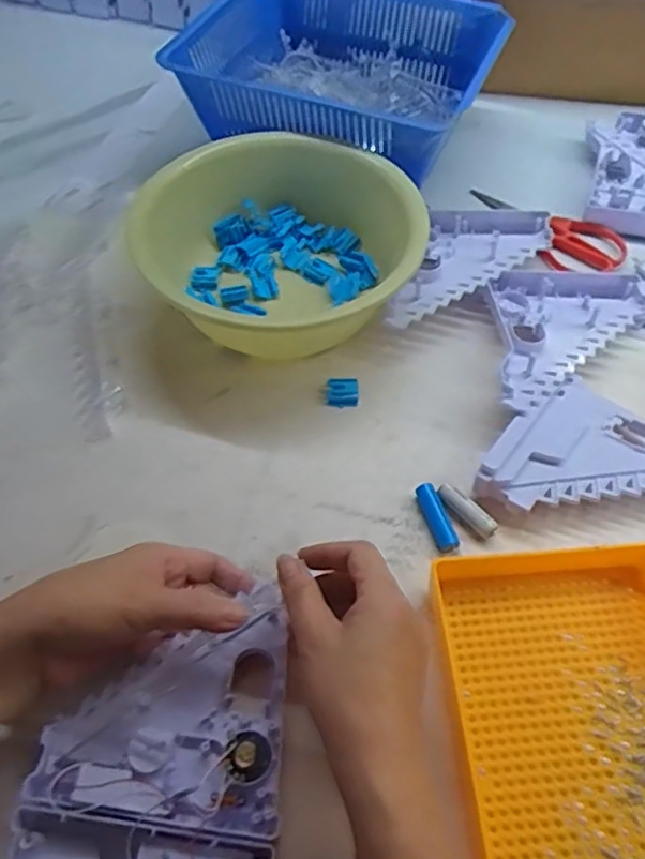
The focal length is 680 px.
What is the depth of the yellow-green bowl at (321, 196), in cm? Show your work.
Opposite edges: (124, 234), (429, 234)
Actual span ≈ 26.3 cm
Apparent span = 429 − 124 = 305 px
Distance = focal length × actual span / apparent span = 680 × 26.3 / 305 = 58.6 cm
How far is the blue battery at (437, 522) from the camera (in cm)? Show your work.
Opposite edges: (421, 484), (452, 552)
Actual span ≈ 5.3 cm
Apparent span = √((452 − 421)² + (552 − 484)²) = 75 px
Distance = focal length × actual span / apparent span = 680 × 5.3 / 75 = 48.1 cm
